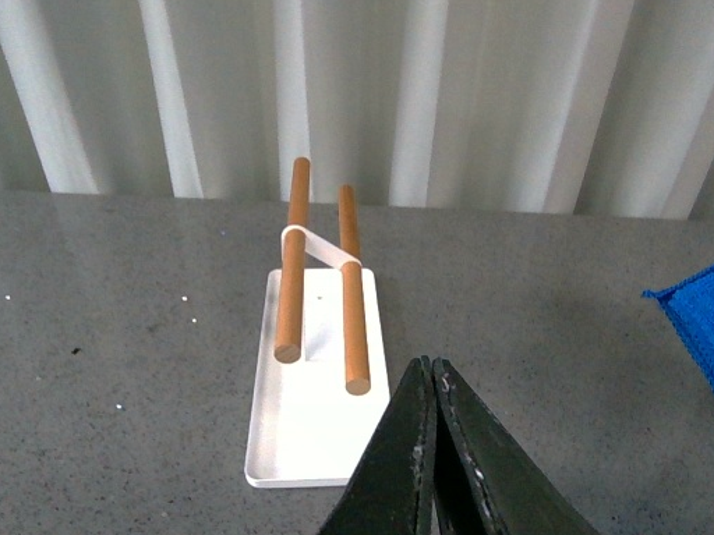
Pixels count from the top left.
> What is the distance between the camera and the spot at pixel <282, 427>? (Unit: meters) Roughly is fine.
0.42
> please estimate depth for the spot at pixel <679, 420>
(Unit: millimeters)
446
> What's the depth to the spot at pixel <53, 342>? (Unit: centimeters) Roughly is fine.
49
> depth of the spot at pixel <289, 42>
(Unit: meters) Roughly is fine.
0.60
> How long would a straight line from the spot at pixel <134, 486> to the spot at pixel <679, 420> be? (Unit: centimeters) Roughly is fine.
42
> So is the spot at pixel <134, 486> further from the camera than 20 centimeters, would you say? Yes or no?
yes
